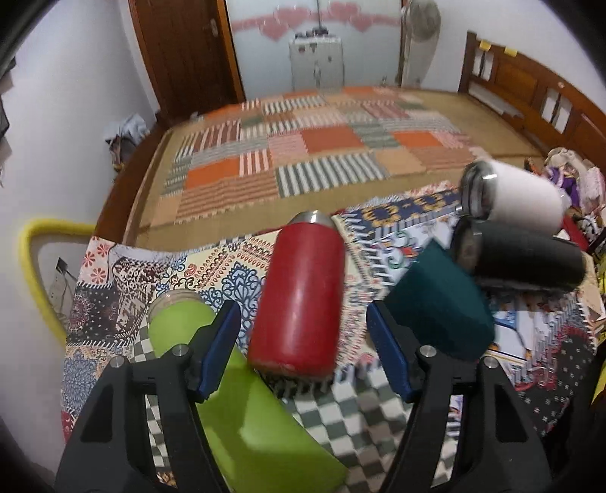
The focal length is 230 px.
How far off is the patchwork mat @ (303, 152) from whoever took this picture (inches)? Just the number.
26.1
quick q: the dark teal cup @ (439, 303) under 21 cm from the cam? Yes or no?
yes
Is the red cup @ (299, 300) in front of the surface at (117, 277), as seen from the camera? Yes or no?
yes
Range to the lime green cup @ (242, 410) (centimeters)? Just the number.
10.1
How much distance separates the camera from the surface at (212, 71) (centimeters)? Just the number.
176.9
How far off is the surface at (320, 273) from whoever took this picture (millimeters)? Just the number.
152
